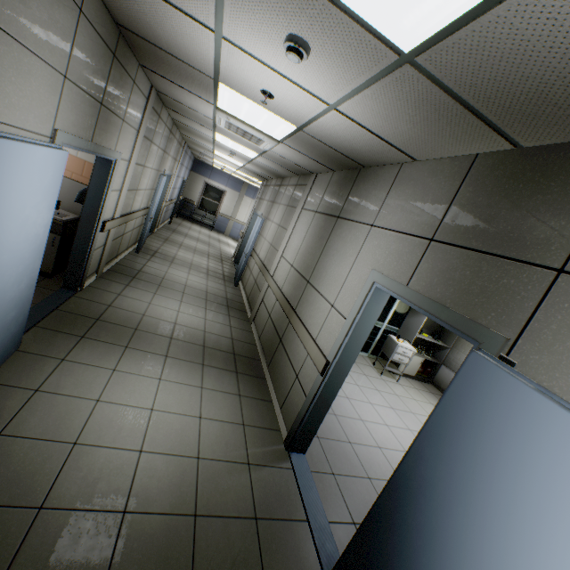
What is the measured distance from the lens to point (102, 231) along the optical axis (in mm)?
4402

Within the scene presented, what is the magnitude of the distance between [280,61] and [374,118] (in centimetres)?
83

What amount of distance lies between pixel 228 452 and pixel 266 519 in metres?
0.67

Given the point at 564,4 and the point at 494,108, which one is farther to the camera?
the point at 494,108

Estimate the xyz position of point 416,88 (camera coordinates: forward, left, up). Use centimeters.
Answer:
(170, -78, 117)

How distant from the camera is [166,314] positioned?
4.90 m

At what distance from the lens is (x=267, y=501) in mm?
2510

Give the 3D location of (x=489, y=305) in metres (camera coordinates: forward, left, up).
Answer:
(1.70, -1.22, -0.12)

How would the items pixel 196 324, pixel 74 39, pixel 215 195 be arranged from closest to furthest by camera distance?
pixel 74 39 → pixel 196 324 → pixel 215 195

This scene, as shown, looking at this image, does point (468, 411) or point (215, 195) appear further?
point (215, 195)

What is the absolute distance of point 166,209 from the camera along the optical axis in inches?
444

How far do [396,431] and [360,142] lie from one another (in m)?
4.21

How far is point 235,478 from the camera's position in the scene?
2588 mm

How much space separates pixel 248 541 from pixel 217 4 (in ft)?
12.1

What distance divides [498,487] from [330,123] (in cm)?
292

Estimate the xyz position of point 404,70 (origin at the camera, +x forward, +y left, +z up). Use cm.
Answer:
(159, -67, 120)

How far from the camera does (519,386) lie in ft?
4.33

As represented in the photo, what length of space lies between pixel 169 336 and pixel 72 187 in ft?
9.42

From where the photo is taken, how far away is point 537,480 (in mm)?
1145

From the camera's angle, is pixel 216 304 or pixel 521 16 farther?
pixel 216 304

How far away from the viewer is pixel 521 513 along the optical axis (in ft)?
3.79

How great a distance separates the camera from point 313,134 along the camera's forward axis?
3.28m

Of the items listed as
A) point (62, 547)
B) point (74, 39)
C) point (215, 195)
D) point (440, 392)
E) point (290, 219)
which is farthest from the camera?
point (215, 195)
